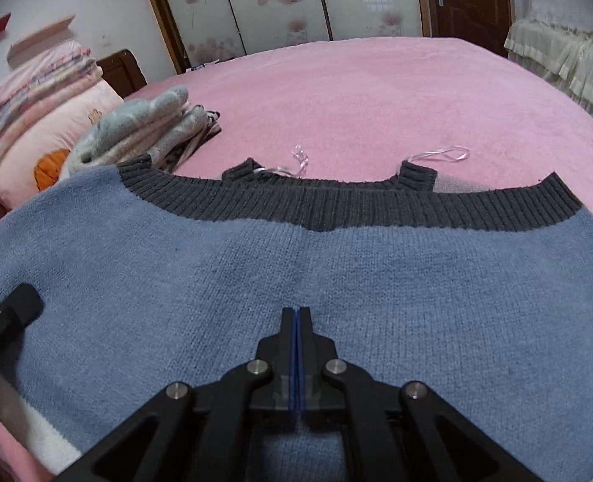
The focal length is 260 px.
Query: What's the z-distance of the point at (262, 69) from the camera? Answer in inches. Just the number.
Result: 27.6
Query: Work out how far the point at (513, 281) is from the camera's viewpoint. Answer in inches. Just the number.
Result: 3.8
Query: is the point at (256, 40) nearer to camera compared to the point at (392, 248)
Result: No
Query: Looking at this photo, is the point at (446, 225) farther from the camera than the point at (394, 400)?
Result: Yes
Query: Depth of the point at (307, 450) from the viewer? Answer in inches. Just the number.
Result: 2.7
Query: How far off is the point at (513, 281) from the point at (392, 248)? Answer in inches. Just the number.
Result: 2.8
